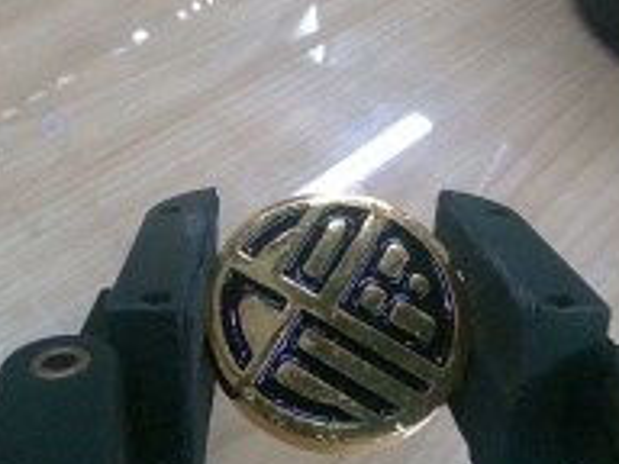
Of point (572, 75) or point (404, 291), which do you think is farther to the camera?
point (572, 75)

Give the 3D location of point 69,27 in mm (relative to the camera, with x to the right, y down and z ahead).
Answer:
(-77, -66, 218)

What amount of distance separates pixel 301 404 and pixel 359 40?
164 millimetres

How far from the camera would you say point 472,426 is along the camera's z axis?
3.50 inches

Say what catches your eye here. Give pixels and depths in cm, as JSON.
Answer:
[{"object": "round gold knob", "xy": [336, 320], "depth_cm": 9.2}]

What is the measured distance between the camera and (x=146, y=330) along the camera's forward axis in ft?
0.24

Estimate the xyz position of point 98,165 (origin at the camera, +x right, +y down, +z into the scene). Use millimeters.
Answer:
(-60, -19, 194)

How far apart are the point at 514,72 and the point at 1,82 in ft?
0.53

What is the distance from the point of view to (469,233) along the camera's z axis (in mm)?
95

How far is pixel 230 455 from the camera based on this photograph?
0.16 metres

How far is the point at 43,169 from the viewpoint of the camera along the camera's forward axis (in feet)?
0.63

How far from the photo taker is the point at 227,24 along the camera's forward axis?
0.23m

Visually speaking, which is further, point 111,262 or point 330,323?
point 111,262

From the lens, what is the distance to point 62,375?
2.69 inches

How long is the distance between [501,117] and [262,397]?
0.16m

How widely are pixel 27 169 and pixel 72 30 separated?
53 mm

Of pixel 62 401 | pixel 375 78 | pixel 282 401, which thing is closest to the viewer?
pixel 62 401

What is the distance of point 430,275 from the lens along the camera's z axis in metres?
0.09
